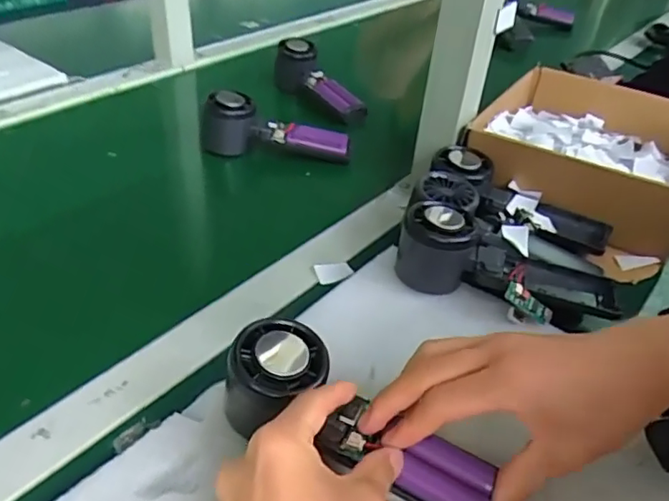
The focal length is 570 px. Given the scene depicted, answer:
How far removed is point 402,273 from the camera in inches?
18.46

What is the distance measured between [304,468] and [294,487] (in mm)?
11

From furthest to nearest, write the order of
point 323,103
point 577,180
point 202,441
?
point 323,103 → point 577,180 → point 202,441

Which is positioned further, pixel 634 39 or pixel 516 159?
pixel 634 39

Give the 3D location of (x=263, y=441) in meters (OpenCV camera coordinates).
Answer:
(-0.030, 0.081, 0.237)

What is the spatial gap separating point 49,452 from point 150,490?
0.243ft

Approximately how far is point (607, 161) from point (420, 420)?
0.375m

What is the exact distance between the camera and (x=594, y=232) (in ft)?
1.670

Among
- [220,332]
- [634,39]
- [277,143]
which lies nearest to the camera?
[220,332]

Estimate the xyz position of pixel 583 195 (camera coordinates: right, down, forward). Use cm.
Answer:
(21.8, -4.8, 50.7)

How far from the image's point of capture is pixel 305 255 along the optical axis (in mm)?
480

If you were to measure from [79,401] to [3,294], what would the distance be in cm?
18.5

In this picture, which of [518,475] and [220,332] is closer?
[518,475]

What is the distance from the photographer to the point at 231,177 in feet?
2.173

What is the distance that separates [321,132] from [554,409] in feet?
1.353

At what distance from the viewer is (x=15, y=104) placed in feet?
2.171

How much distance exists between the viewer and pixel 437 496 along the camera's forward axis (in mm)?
295

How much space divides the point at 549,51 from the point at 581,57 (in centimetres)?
26.5

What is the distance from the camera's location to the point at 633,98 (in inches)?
24.84

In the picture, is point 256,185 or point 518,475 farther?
point 256,185

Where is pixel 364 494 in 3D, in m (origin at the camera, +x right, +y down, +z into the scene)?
(0.013, 0.106, 0.244)

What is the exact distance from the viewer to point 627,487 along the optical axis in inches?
12.90

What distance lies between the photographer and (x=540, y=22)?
43.05 inches
